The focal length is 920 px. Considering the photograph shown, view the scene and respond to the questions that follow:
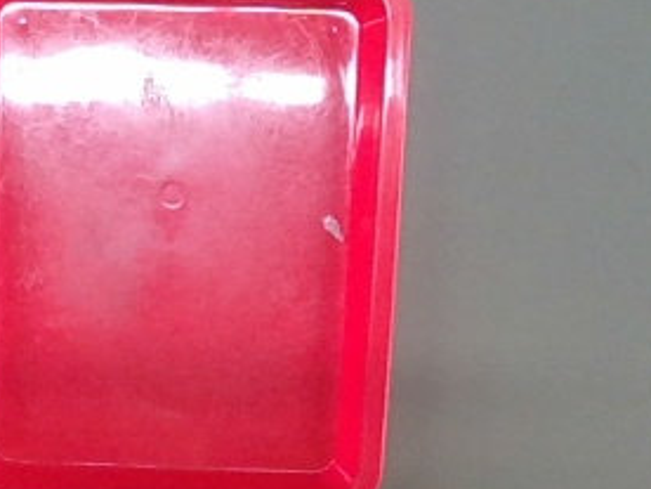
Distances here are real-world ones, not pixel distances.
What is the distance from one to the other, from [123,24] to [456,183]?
222mm

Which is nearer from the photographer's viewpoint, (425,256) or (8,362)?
(8,362)

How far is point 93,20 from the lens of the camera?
21.19 inches

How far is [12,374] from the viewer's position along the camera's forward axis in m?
0.543

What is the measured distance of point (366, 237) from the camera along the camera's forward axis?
0.557 metres

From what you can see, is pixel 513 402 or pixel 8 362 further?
pixel 513 402

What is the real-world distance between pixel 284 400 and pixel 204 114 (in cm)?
18.2

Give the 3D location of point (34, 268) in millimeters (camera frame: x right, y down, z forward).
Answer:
(-178, 14, 541)

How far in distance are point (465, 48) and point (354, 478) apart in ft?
0.870

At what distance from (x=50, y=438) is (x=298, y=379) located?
160 mm

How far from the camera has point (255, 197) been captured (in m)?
0.560

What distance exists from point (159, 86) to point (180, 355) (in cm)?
16.4

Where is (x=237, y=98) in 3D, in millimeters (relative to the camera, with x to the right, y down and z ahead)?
(-54, -87, 555)

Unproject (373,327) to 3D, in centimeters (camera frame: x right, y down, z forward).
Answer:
(2.7, 4.9, 55.0)

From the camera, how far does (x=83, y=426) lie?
552 millimetres

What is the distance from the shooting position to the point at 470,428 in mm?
590

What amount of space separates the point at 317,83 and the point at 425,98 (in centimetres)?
6.6

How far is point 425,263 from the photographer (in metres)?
0.579

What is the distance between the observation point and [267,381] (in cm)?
56.7

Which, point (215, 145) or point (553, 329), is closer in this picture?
point (215, 145)

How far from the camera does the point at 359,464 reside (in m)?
0.552
